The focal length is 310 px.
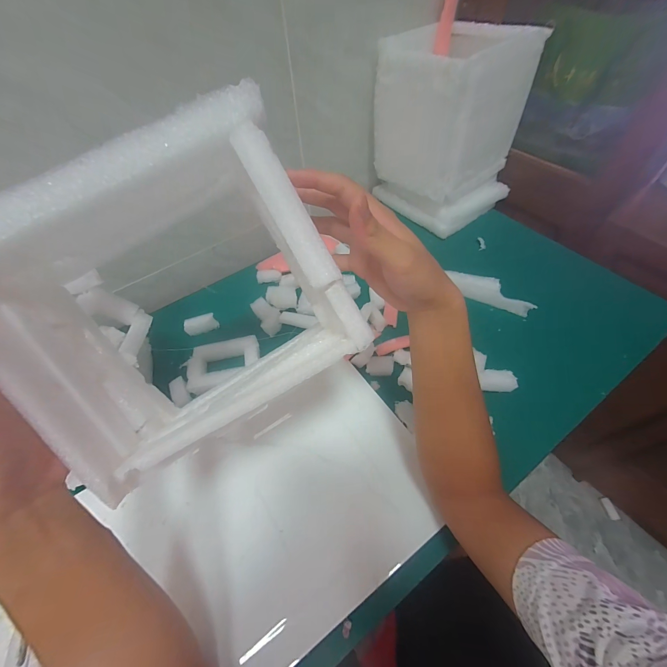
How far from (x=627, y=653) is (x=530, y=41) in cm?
76.1

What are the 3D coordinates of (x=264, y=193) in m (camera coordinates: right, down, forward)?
(-0.043, -0.087, 0.191)

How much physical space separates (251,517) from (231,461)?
0.245 feet

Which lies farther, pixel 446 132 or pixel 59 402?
pixel 446 132

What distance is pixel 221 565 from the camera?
354 millimetres

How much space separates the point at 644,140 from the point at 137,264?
3.025ft

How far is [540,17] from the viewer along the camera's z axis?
59.3 centimetres

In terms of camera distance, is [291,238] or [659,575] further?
[659,575]

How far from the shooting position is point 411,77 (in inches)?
21.49

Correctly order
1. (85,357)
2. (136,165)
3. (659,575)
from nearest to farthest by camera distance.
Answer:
(136,165) < (85,357) < (659,575)

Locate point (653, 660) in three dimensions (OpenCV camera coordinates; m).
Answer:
(0.178, 0.181, 0.171)

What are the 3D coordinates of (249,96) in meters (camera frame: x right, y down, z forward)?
(-0.051, -0.145, 0.188)

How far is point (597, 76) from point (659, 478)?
3.275 ft

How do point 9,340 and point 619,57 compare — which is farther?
point 619,57

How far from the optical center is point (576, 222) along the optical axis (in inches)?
26.36

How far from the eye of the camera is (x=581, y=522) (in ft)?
3.292

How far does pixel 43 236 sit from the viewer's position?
189 millimetres

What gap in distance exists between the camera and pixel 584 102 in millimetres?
620

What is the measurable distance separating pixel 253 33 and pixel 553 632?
744 mm

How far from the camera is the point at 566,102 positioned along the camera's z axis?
0.642 meters

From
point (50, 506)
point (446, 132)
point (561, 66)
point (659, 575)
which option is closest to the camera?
point (50, 506)

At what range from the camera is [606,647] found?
7.27 inches

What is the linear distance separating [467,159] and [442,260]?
19.9 cm
